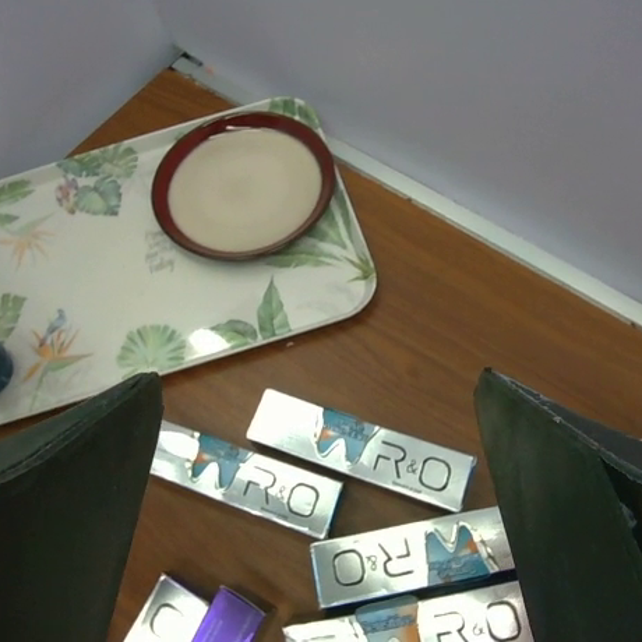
> Looking at this frame, how far are the fingertips from the purple box at <232, 620>, in millimeters? No need to be exact. Use a full sentence.
The distance separating the purple box at <232, 620> from the fingertips is 339 millimetres.
> how far ahead of the gripper tips is the silver box at <424, 471> along its axis
Answer in millimeters. No need to be exact. Use a full sentence.
The along-axis distance from the fingertips to the silver box at <424, 471> works out to 106 millimetres.
> Operator question: is the silver box at <424, 471> to the gripper's left in this view?
nope
